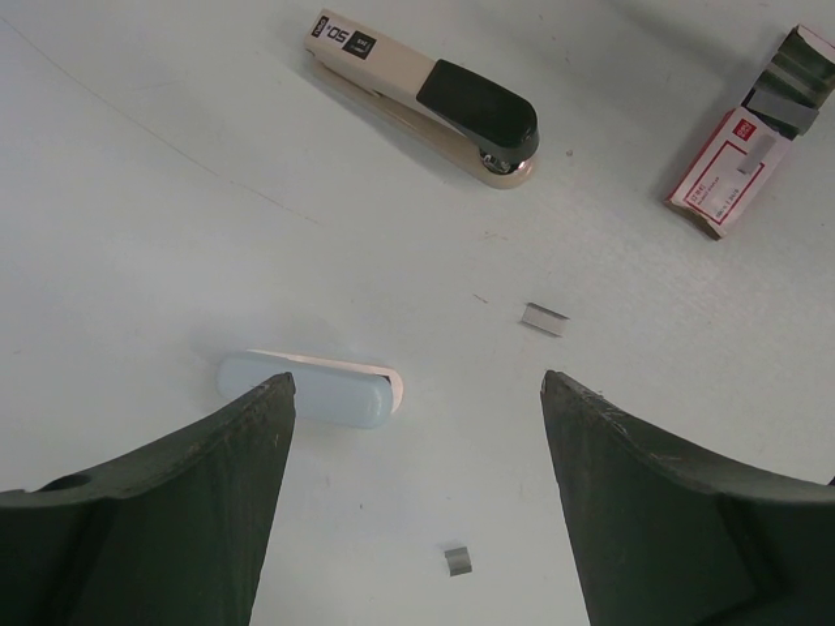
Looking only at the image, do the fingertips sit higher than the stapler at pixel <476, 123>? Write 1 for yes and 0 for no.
0.

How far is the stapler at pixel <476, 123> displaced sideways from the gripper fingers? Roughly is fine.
For the stapler at pixel <476, 123>: 3 centimetres to the right.

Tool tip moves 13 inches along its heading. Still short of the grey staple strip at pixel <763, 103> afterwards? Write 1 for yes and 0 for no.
0

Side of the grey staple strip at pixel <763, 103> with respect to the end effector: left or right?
Looks like right.

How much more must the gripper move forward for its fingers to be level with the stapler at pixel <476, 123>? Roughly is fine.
That'd be 16 centimetres.

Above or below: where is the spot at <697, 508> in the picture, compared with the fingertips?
In the picture, the spot at <697, 508> is below the fingertips.

